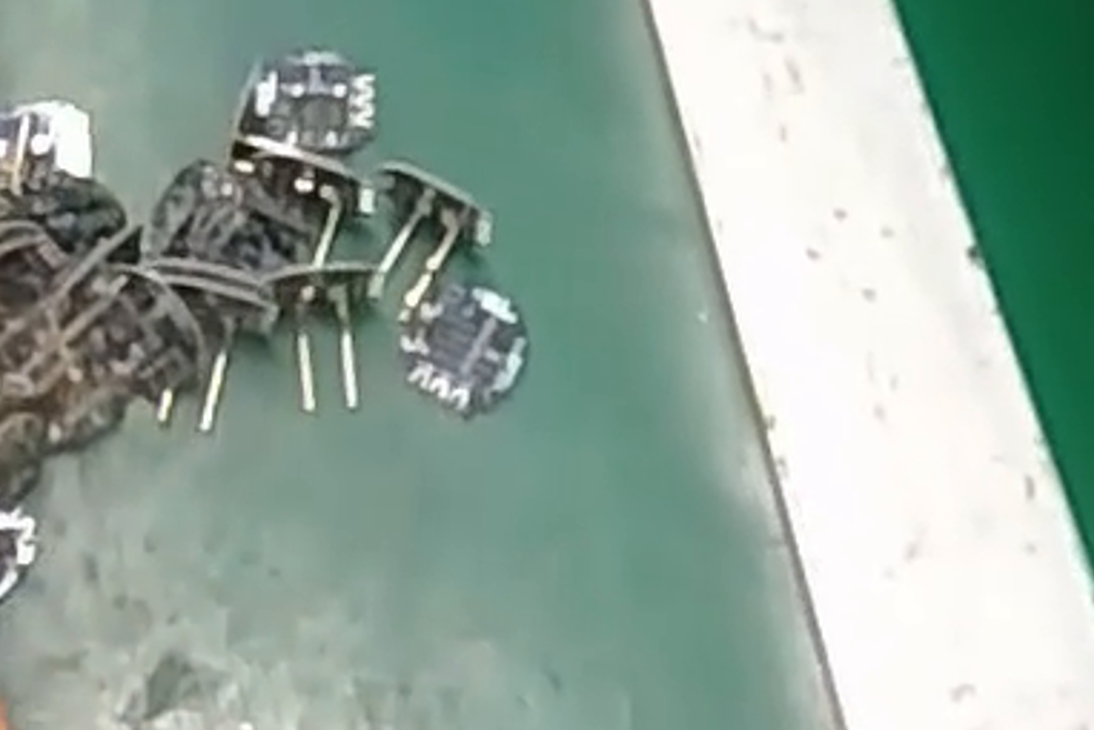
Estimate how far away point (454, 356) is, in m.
0.335
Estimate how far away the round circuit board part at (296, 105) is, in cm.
36.5
